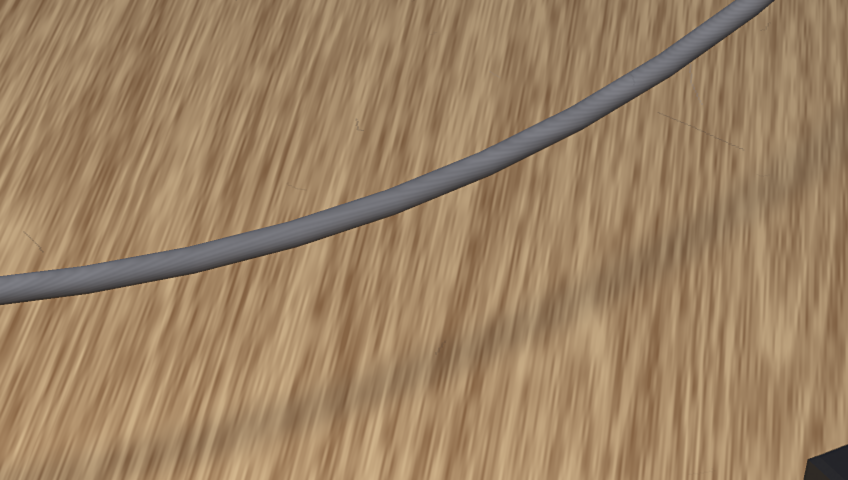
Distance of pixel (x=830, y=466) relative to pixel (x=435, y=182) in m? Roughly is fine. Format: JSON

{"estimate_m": 0.25}

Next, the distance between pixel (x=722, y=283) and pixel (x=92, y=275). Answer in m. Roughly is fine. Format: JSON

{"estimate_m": 0.38}

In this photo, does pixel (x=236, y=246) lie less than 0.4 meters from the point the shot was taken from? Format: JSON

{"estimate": false}

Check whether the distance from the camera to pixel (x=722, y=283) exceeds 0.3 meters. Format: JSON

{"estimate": true}

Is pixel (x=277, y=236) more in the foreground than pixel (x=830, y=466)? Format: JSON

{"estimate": true}

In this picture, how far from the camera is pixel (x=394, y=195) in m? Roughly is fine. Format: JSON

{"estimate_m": 0.54}

